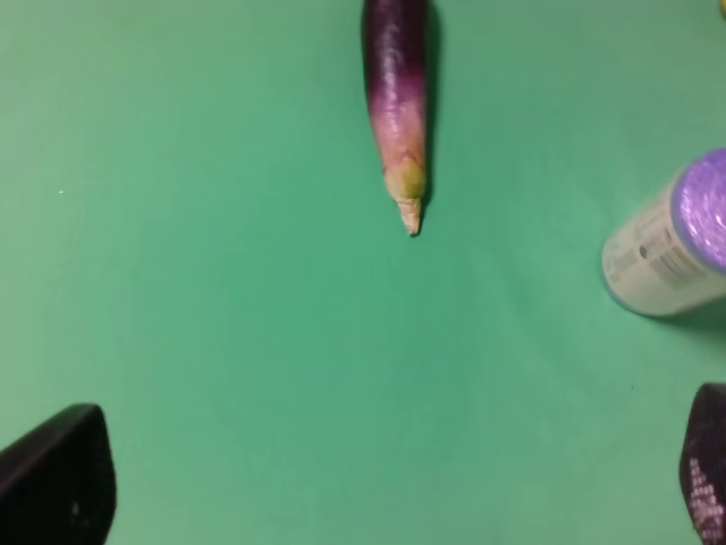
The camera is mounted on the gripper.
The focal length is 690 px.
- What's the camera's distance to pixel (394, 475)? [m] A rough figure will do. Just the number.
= 0.39
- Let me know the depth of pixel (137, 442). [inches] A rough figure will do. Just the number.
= 16
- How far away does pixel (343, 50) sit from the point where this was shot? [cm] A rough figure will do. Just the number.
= 45
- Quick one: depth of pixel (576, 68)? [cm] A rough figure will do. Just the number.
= 45
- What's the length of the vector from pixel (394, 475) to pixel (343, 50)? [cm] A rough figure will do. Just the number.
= 27
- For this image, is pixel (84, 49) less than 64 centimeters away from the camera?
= Yes.
